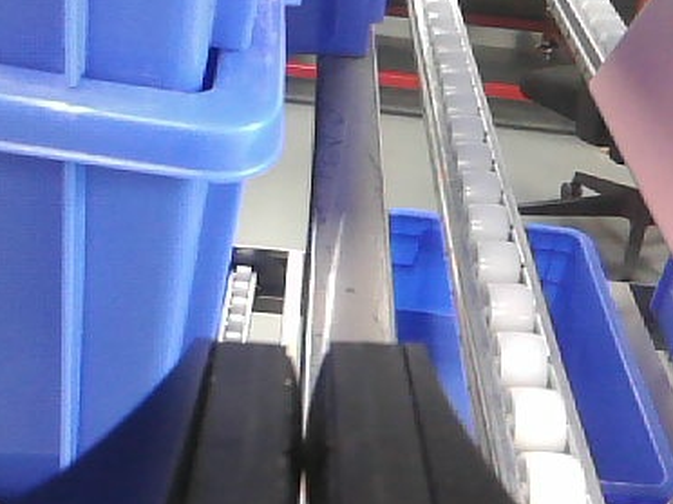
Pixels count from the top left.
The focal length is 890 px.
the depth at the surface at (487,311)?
449 mm
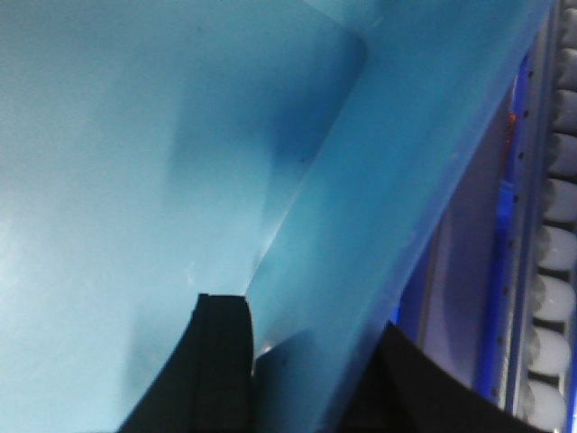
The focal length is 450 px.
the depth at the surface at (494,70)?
90 mm
